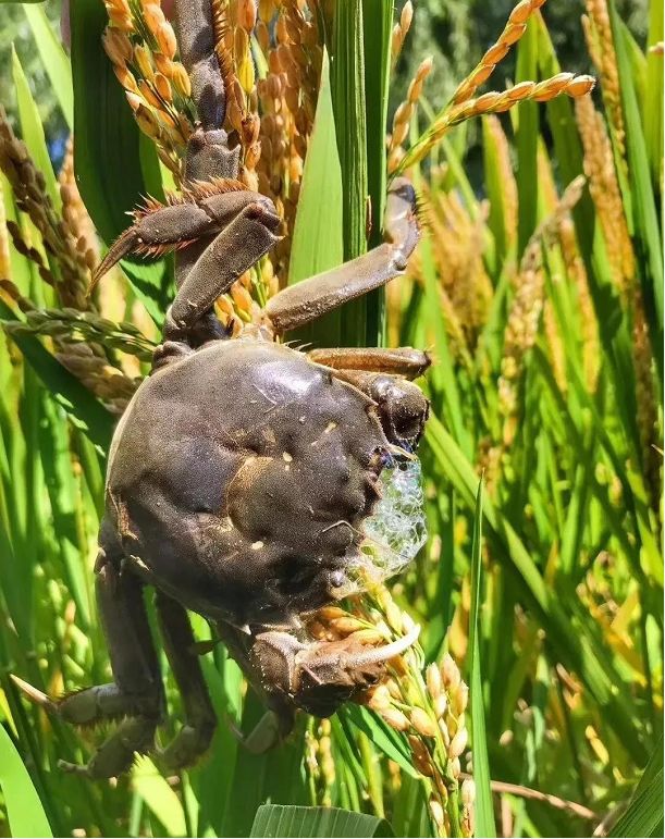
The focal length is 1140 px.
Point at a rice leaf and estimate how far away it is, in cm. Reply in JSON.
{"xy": [319, 211], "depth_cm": 27.8}
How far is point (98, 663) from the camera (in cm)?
36.6
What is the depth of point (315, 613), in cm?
28.0
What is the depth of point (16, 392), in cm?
36.7
